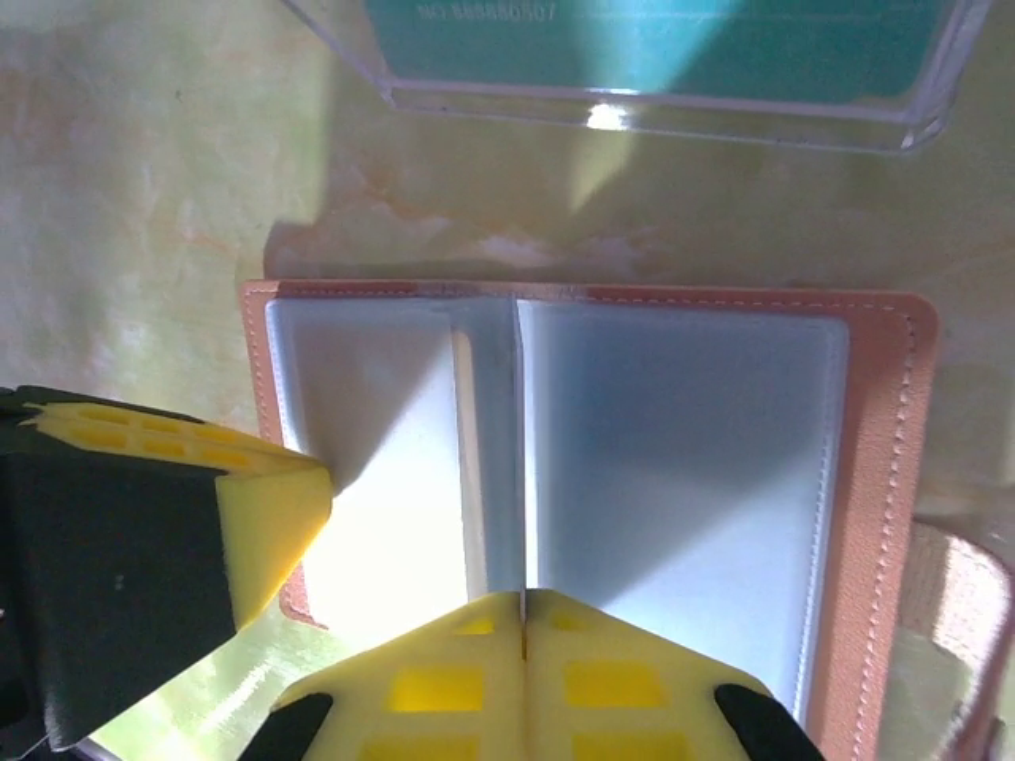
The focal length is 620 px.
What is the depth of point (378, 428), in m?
0.15
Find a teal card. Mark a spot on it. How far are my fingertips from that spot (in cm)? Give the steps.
Where the fingertips would meet: at (523, 623), depth: about 9.3 cm
Teal card: at (666, 32), depth: about 9.5 cm
Ahead = object depth - fingertip depth = 9.5 - 9.3 = 0.2 cm
Right of the fingertips: about 2.2 cm
Down from the fingertips: about -9.0 cm
Distance = sqrt(ahead^2 + right^2 + down^2) = sqrt(0.2^2 + 2.2^2 + (-9.0)^2) = 9.3 cm
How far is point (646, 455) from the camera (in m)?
0.12
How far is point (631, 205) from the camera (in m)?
0.12
